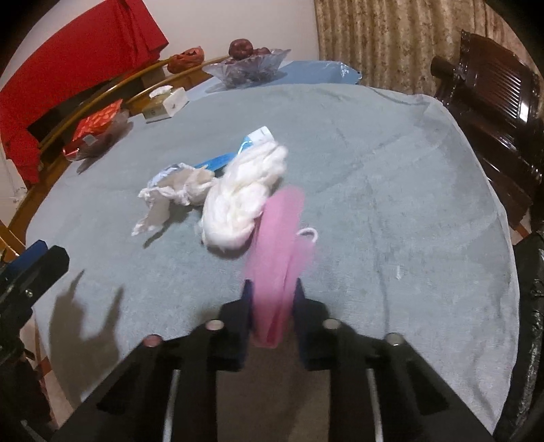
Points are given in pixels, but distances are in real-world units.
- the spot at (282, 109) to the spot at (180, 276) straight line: 288mm.
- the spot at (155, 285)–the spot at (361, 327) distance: 154mm.
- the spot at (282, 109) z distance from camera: 297mm.
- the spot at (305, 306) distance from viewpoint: 92mm.
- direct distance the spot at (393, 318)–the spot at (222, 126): 339mm.
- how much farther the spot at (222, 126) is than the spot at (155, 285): 156mm.
